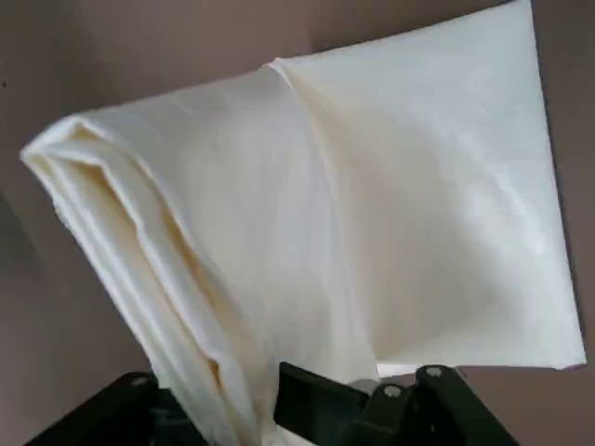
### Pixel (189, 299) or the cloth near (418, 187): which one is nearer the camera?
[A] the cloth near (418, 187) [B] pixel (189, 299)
B

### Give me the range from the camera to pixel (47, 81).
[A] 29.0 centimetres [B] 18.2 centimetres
A

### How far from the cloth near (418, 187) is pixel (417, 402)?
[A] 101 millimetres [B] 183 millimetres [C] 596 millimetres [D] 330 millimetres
B

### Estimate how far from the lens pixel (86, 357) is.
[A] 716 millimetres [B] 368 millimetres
B

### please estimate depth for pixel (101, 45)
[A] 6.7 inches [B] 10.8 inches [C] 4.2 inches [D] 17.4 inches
B

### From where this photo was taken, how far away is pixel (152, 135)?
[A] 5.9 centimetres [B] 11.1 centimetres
B

